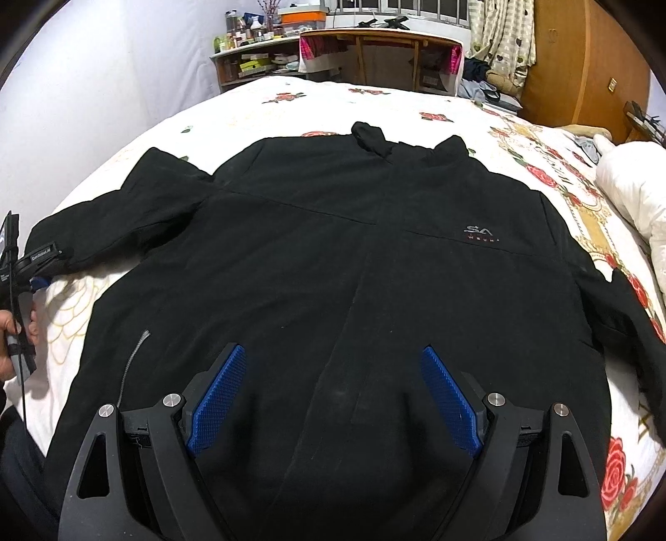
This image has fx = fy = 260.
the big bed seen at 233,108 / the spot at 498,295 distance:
82.6 cm
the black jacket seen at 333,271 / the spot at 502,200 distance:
23.6 cm
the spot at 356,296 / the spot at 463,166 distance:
25.4 cm
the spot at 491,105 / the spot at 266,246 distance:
156.8 cm
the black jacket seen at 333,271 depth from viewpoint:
21.0 cm
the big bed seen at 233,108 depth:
62.2 cm
